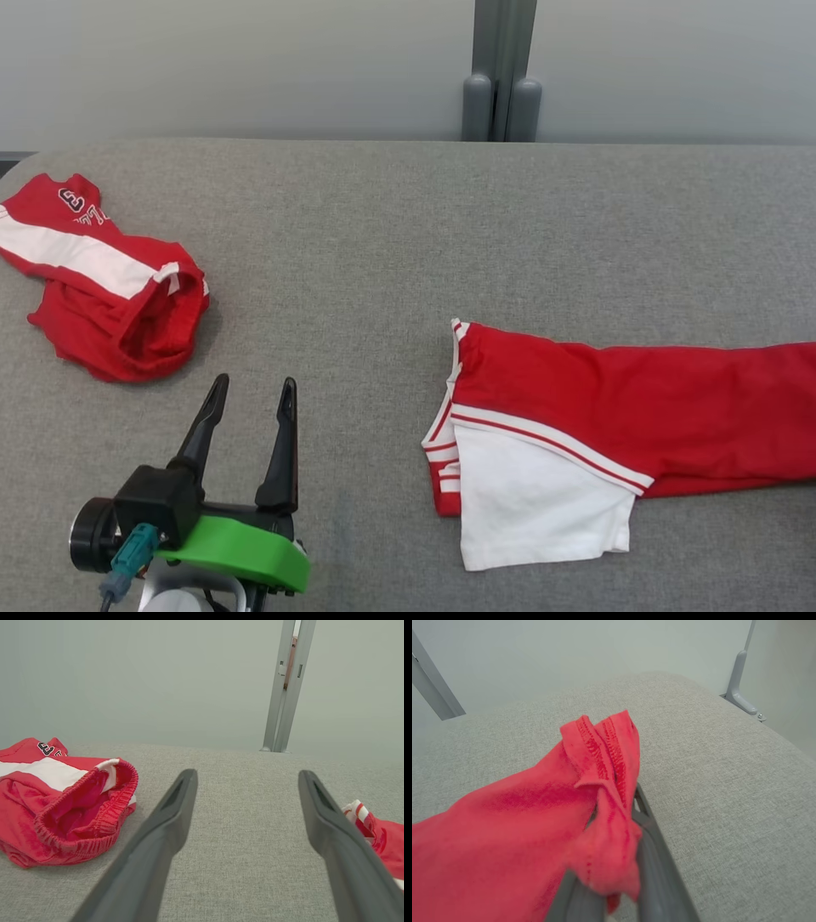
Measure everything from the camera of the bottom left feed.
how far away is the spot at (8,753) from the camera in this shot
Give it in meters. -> 0.410 m
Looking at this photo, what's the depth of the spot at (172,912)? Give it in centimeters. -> 21.0 cm
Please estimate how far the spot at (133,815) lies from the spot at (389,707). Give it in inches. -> 31.6 in
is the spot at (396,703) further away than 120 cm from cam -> No
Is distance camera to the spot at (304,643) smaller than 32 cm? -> No
